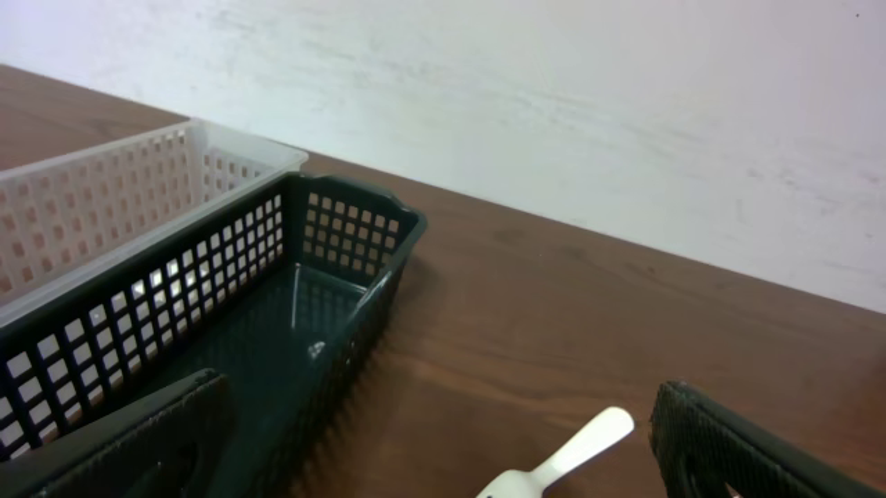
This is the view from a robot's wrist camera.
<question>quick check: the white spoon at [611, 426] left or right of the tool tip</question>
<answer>Confirmed: right.</answer>
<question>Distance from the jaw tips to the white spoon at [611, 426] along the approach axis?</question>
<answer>Approx. 17.1 centimeters.</answer>
